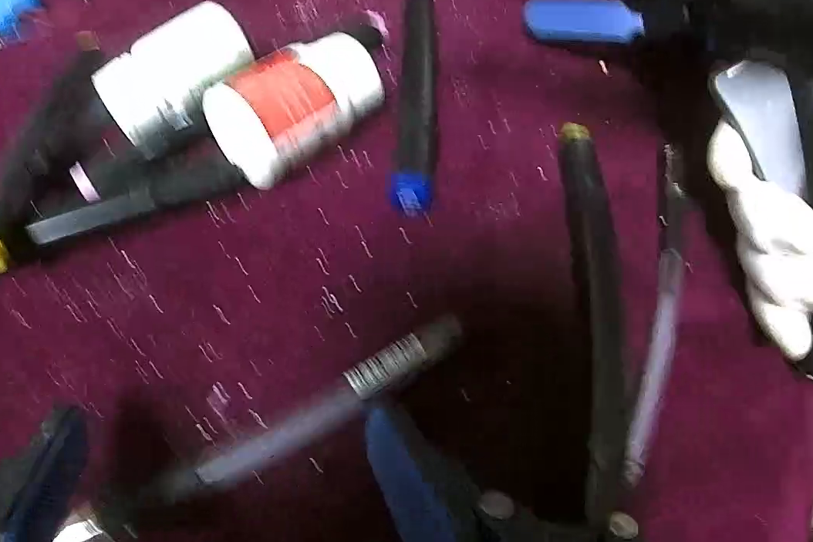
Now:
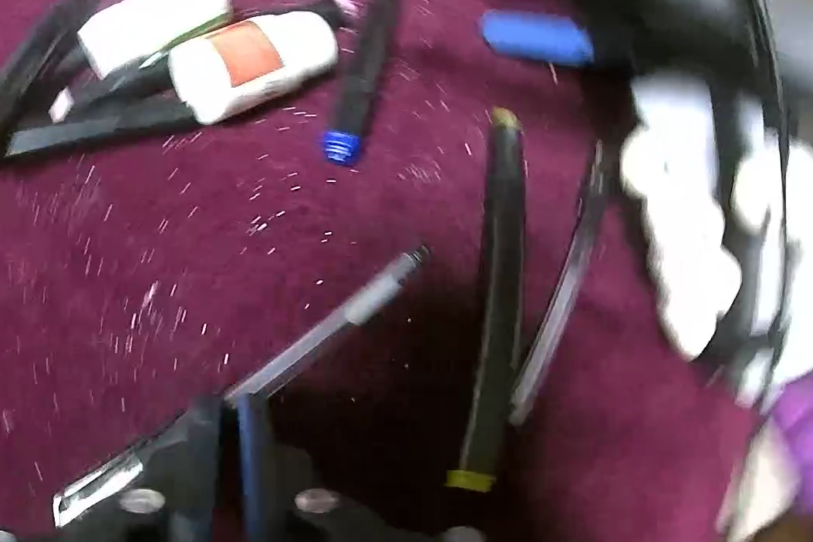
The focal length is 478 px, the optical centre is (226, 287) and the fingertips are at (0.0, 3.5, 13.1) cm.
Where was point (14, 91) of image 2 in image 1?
[29, 168]
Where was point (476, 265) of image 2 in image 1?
[573, 305]
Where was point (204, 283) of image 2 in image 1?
[283, 377]
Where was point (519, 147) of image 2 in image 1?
[594, 162]
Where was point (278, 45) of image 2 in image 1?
[323, 75]
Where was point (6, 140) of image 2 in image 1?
[30, 227]
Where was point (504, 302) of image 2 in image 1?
[608, 340]
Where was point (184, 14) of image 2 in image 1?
[210, 56]
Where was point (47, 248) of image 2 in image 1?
[92, 351]
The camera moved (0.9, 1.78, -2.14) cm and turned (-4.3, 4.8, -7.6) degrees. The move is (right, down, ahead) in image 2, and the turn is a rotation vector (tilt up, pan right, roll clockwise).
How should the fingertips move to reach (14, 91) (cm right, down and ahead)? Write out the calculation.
Same point in image 1: (29, 168)
Lens distortion: too large to triangulate
Depth by eye ≈ 19.1 cm
Right of the camera ≈ -9.8 cm
Down from the camera ≈ -9.0 cm
Offset = (right, down, depth) − fingertips = (-9.8, -9.0, 19.1) − (0.0, 3.5, 13.1) = (-9.8, -12.5, 6.0) cm
Would closing now pinch that exact spot? no
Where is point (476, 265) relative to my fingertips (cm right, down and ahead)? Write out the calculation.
Same point in image 1: (573, 305)
Lens distortion: too large to triangulate
Depth by eye ≈ 13.9 cm
Right of the camera ≈ 8.1 cm
Down from the camera ≈ -0.7 cm
Offset = (right, down, depth) − fingertips = (8.1, -0.7, 13.9) − (0.0, 3.5, 13.1) = (8.1, -4.2, 0.8) cm
Would closing now pinch that exact spot? no
